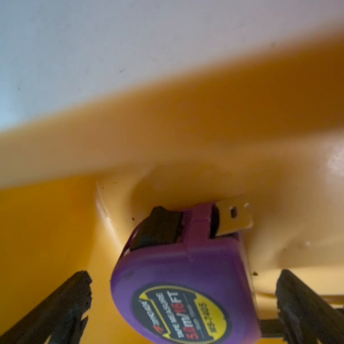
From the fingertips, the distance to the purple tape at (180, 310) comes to 0.6 in.
